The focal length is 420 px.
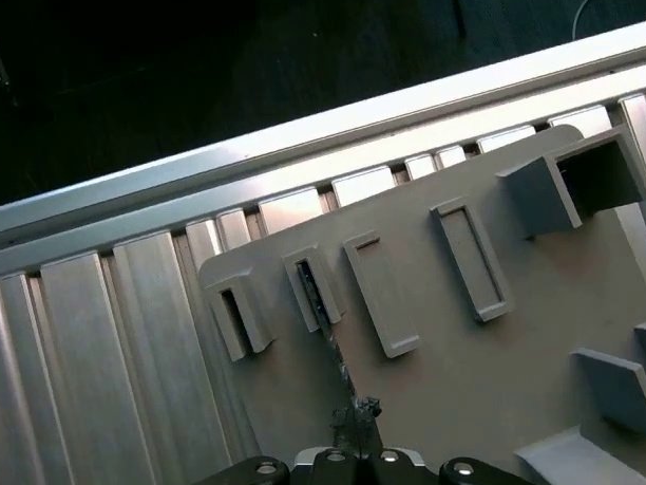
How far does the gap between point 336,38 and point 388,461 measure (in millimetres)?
1085

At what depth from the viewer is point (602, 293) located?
0.205 meters

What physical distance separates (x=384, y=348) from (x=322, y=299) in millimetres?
38

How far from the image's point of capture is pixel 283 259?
0.186 metres

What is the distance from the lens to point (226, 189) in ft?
0.708

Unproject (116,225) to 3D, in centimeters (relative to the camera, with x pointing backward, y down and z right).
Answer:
(-21.4, -0.9, -10.7)

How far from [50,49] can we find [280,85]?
584mm

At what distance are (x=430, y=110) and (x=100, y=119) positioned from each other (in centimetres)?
102.6

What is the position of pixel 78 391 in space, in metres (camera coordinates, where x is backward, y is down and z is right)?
(-0.209, 0.075, -0.124)

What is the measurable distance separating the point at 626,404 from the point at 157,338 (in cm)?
21.8

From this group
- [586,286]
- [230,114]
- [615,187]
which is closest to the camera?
[615,187]

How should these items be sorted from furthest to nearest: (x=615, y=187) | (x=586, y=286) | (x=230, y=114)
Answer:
(x=230, y=114) > (x=586, y=286) > (x=615, y=187)

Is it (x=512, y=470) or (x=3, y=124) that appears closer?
(x=512, y=470)

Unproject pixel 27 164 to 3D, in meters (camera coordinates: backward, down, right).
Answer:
(-1.016, -0.192, -0.726)

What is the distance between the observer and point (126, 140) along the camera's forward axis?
3.325 feet

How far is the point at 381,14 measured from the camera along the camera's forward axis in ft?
3.440

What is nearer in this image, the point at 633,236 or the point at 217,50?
the point at 633,236

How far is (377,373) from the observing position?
0.204 metres

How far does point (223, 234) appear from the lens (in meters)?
0.215

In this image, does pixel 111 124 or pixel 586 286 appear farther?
pixel 111 124

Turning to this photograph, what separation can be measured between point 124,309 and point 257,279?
0.234 feet

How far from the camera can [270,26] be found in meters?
1.042

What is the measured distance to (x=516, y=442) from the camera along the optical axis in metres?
0.202
